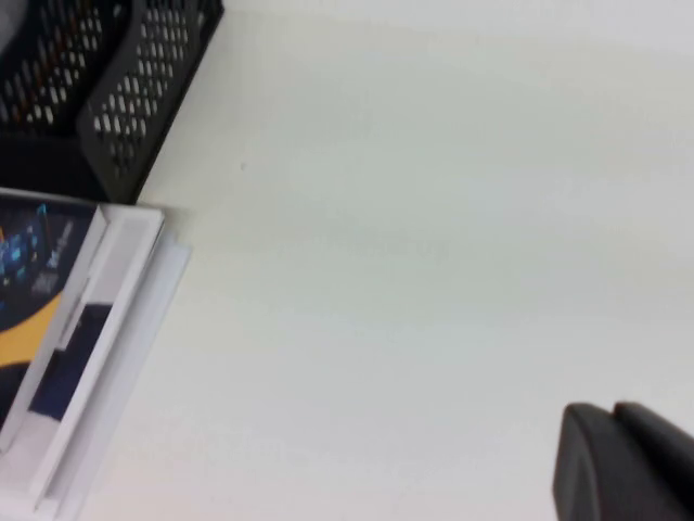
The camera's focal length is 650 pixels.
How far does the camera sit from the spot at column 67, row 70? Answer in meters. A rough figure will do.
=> 0.60m
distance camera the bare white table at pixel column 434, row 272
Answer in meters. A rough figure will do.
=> 0.48m
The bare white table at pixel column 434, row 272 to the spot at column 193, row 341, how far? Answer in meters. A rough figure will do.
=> 0.18m
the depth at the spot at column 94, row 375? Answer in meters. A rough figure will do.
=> 0.42m
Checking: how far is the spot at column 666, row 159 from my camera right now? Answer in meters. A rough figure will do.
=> 0.53m
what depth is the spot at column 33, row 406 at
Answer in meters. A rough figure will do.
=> 0.40m
